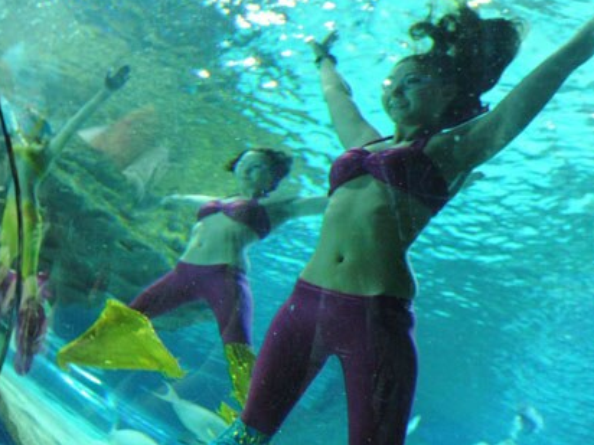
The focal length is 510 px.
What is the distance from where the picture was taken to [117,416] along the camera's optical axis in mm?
3738

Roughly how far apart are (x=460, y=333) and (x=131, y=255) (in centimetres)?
623

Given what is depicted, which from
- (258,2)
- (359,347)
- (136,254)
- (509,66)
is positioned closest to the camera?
(359,347)

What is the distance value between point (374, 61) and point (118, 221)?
248 cm

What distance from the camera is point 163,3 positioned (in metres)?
3.49

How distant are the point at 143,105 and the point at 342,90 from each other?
180cm

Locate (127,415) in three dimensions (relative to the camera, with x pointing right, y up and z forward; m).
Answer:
(-1.29, -1.47, 3.65)

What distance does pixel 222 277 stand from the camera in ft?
9.83

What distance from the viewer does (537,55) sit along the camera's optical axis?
2544mm

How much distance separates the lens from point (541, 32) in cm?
258

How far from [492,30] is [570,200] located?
154 centimetres

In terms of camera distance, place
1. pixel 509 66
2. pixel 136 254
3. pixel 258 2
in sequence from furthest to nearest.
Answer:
pixel 136 254 → pixel 258 2 → pixel 509 66

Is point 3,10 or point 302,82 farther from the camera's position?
point 3,10

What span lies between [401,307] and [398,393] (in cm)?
34

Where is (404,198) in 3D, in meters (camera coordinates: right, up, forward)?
(0.44, 0.10, 2.17)

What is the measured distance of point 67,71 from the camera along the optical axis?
425 cm

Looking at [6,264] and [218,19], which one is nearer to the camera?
[218,19]

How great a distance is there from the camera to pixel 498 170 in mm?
3202

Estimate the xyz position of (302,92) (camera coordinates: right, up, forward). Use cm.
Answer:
(2, 81, 327)

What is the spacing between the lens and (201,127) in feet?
11.8

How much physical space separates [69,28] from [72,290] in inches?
85.6

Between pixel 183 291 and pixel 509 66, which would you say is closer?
pixel 509 66

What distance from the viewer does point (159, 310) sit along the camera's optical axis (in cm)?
320
